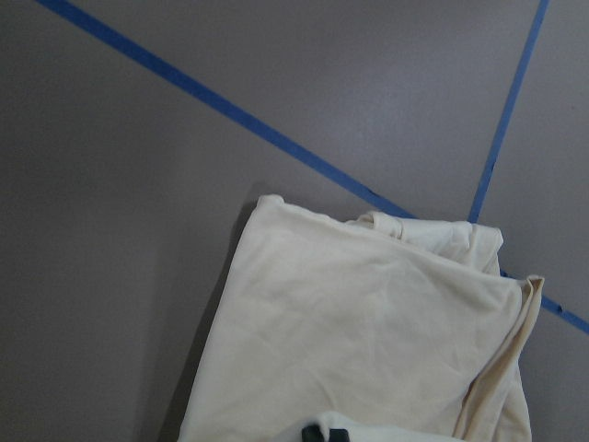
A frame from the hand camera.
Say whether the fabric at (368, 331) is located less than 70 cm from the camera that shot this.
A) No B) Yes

B

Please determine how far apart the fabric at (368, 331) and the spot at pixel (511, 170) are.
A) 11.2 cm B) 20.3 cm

B

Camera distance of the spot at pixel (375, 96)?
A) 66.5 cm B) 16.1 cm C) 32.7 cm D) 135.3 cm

C

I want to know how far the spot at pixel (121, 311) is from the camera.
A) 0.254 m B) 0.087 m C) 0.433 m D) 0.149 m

A

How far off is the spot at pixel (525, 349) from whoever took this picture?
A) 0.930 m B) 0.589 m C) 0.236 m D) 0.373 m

D

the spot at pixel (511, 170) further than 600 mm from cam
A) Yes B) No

B

